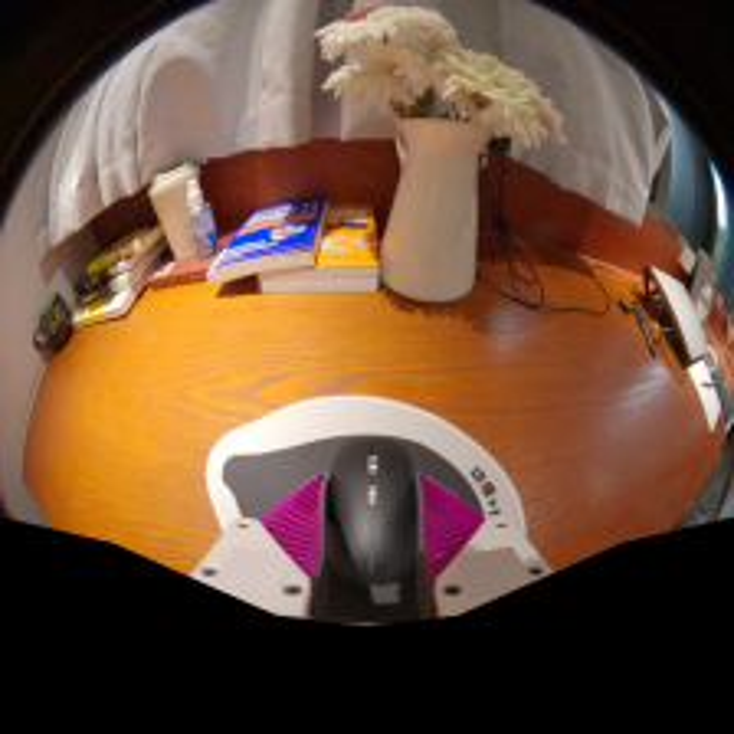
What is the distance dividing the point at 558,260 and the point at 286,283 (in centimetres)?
50.5

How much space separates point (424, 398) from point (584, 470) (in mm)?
180

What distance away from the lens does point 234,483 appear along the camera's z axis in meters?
0.20

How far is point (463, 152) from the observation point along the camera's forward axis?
0.21 meters

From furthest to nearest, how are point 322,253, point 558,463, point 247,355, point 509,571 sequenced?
point 322,253, point 247,355, point 558,463, point 509,571

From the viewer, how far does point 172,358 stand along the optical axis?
28.0 cm

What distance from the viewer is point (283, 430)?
0.23 m

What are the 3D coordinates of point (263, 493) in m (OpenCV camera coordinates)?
(-0.079, 0.097, 0.193)

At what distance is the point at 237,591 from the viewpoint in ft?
0.18

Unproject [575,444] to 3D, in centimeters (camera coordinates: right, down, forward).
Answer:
(20.3, 7.6, 21.7)

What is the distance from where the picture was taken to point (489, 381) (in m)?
0.26

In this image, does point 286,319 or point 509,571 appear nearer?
point 509,571

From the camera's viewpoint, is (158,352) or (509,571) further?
(158,352)

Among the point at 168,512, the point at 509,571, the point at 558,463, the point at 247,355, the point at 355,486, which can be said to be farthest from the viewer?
the point at 247,355

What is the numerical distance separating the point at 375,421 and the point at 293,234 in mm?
259

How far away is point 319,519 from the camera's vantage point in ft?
0.34

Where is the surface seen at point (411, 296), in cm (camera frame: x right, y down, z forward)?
(5.2, -8.3, 33.2)

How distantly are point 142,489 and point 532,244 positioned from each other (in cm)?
72.4

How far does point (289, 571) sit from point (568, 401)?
29.9 cm

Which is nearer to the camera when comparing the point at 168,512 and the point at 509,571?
the point at 509,571

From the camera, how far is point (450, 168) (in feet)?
0.75

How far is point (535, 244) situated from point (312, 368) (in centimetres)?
51.9

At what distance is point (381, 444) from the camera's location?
148 mm
